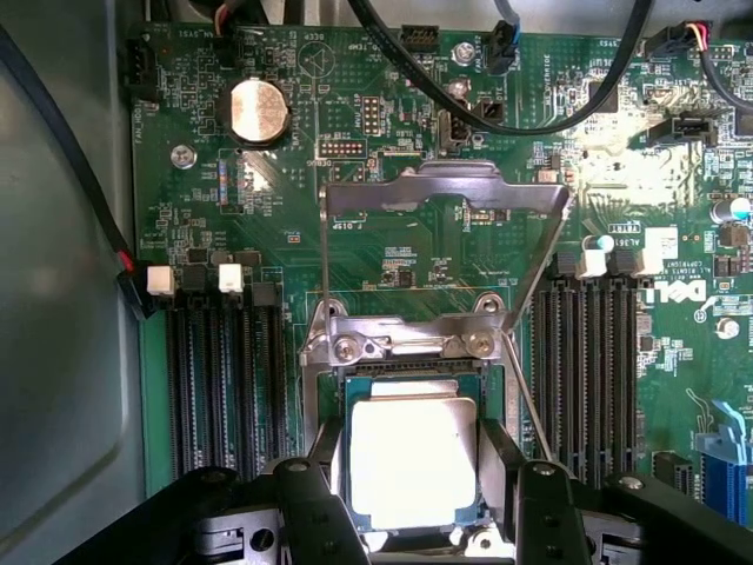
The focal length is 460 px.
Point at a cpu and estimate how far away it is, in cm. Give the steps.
Pixel: (412, 460)
Opposite edges: (412, 398), (412, 527)
Size in pixels = 527 − 398 = 129 px
Real size ≈ 4.0 cm
Depth = focal length × real size / size in pixels = 460 × 4.0 / 129 = 14.3 cm
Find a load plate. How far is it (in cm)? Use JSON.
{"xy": [448, 181], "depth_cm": 10.7}
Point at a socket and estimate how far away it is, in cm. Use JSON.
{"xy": [412, 374], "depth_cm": 15.1}
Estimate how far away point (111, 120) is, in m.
0.14
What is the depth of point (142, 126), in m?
0.15
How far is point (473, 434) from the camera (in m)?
0.14
